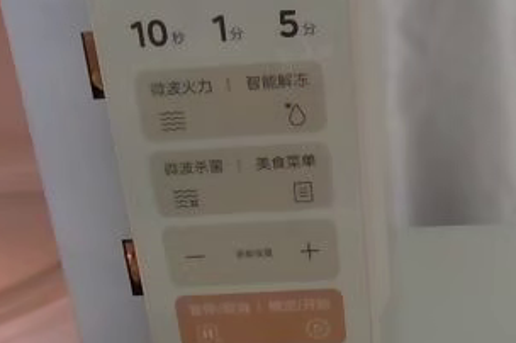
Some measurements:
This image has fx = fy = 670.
The estimate for the length of the button seen at (246, 252) is 5.8 centimeters.
